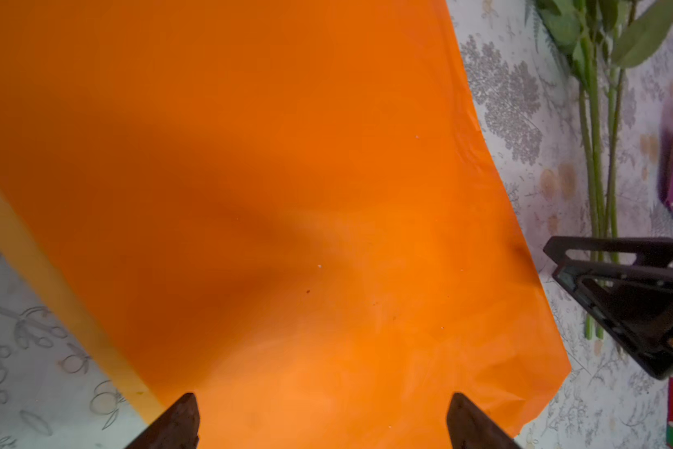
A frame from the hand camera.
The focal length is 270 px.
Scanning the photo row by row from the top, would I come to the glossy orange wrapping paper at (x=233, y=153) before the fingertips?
yes
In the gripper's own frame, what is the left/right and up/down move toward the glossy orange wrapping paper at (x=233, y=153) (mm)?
45 mm left / 66 mm up
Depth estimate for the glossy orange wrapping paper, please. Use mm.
141 mm
